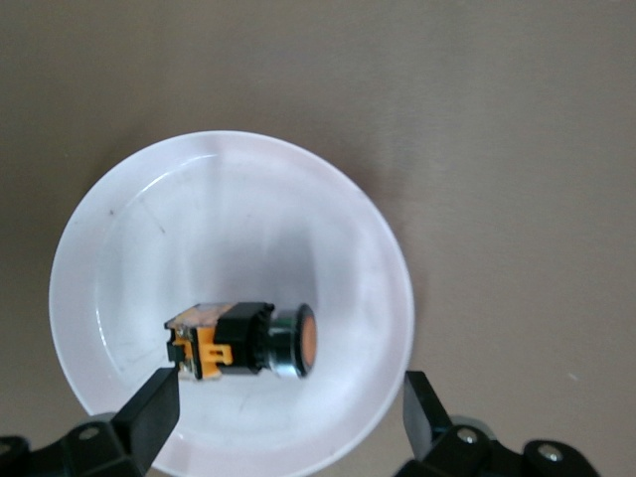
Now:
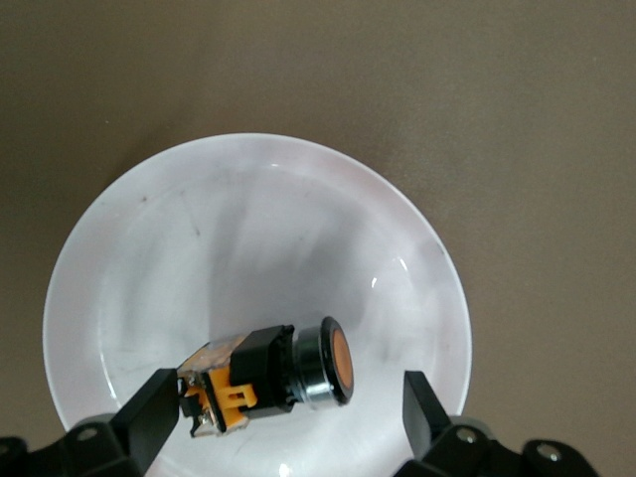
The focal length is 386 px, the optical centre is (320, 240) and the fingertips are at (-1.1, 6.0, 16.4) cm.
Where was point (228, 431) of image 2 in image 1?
[203, 380]
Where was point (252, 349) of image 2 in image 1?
[236, 319]
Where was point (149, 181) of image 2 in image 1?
[111, 195]
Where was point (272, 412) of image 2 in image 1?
[243, 372]
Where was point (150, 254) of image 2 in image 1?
[128, 258]
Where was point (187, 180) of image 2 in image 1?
[143, 187]
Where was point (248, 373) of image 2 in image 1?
[230, 337]
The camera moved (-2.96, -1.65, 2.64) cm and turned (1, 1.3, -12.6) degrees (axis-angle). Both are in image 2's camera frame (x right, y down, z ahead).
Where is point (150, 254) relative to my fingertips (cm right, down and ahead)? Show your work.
Same point in image 1: (128, 258)
Lens distortion: small
Corrected for the turn = (128, 258) rotated by (-1, -1.3, 12.6) degrees = (117, 221)
Parallax in x = 117 - 150 = -33 px
Pixels from centre = 117 - 320 = -203 px
Depth = (focal length * move right - pixels from centre * move ahead) / parallax = (386 * (-2.96) - (-203) * 2.64) / (-33) = (-1142.56 - (-535.92)) / (-33) = -606.64 / (-33) = 18.4 cm
Right of the camera = (x - centre x) * depth / focal length = (150 - 320) * 18.4 / 386 = -8.1 cm
Down from the camera = (y - centre y) * depth / focal length = (254 - 240) * 18.4 / 386 = 0.7 cm
From the fingertips = (right, down, depth) - fingertips = (-8.1, 0.7, 18.4) - (-1.1, 6.0, 16.4) = (-7.0, -5.3, 2.0) cm
Between the fingers? no
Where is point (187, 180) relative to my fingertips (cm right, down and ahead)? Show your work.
Same point in image 1: (143, 187)
Lens distortion: small
Corrected for the turn = (143, 187) rotated by (-1, -1.3, 12.6) degrees = (148, 155)
Parallax in x = 148 - 187 = -39 px
Pixels from centre = 148 - 320 = -172 px
Depth = (focal length * move right - pixels from centre * move ahead) / parallax = (386 * (-2.96) - (-172) * 2.64) / (-39) = (-1142.56 - (-454.08)) / (-39) = -688.48 / (-39) = 17.7 cm
Right of the camera = (x - centre x) * depth / focal length = (187 - 320) * 17.7 / 386 = -6.1 cm
Down from the camera = (y - centre y) * depth / focal length = (180 - 240) * 17.7 / 386 = -2.8 cm
From the fingertips = (right, down, depth) - fingertips = (-6.1, -2.8, 17.7) - (-1.1, 6.0, 16.4) = (-5.0, -8.8, 1.3) cm
Between the fingers? no
